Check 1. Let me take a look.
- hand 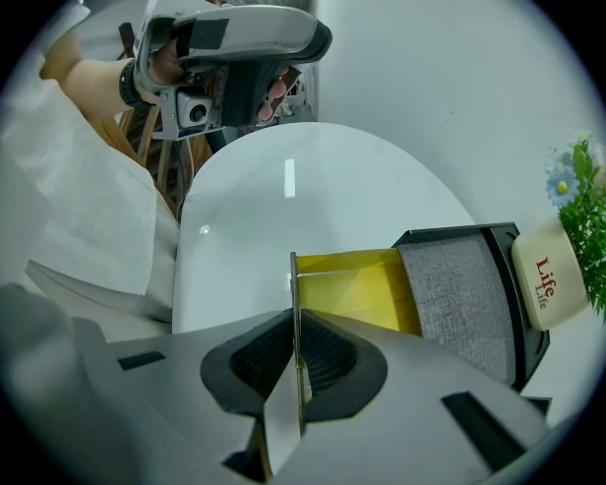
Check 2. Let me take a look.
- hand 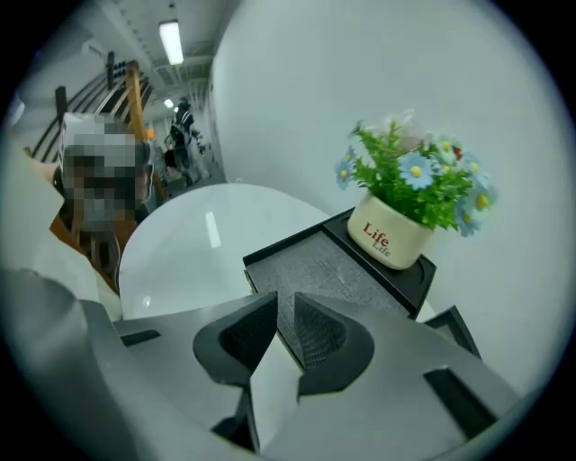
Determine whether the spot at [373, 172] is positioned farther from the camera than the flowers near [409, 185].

Yes.

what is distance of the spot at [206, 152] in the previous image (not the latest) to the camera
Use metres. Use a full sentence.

The distance between the lens and the spot at [206, 152] in the previous image (not the latest) is 1.210 meters.

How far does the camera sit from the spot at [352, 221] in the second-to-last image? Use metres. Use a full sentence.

From the lens, the spot at [352, 221] in the second-to-last image is about 0.214 meters away.

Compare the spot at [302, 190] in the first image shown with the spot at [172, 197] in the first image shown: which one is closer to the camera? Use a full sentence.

Weighing the spot at [302, 190] in the first image shown against the spot at [172, 197] in the first image shown for camera distance, the nearer is the spot at [302, 190] in the first image shown.

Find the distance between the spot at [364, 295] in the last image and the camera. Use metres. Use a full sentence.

From the lens, the spot at [364, 295] in the last image is about 0.156 meters away.

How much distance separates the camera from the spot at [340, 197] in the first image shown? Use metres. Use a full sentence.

Measured from the camera, the spot at [340, 197] in the first image shown is 0.237 meters away.

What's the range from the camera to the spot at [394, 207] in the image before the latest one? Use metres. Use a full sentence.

Looking through the camera, the spot at [394, 207] in the image before the latest one is about 0.226 meters away.

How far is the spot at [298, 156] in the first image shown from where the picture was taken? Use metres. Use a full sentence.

The distance from the camera to the spot at [298, 156] in the first image shown is 0.297 meters.

